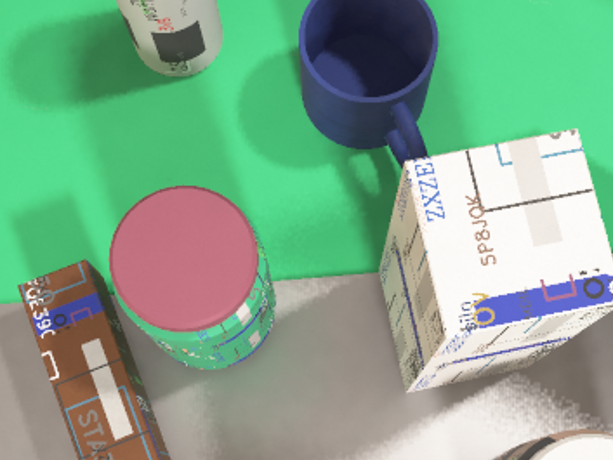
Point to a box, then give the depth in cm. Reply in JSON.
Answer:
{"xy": [494, 259], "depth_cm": 40.1}

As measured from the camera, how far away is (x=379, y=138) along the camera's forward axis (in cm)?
61.0

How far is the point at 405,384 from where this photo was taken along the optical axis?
58.1 cm

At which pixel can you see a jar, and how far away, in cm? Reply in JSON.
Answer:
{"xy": [193, 276], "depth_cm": 47.4}

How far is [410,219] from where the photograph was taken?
0.428m

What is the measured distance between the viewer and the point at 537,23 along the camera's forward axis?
646 mm

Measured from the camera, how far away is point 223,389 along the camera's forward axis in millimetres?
591

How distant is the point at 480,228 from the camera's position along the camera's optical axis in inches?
15.90

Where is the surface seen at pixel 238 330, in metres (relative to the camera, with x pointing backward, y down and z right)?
(-0.507, 0.048, -0.032)

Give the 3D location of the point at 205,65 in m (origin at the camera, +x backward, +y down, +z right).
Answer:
(-0.633, -0.098, -0.059)

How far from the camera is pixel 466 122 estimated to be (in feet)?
2.068

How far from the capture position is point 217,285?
47.2 cm
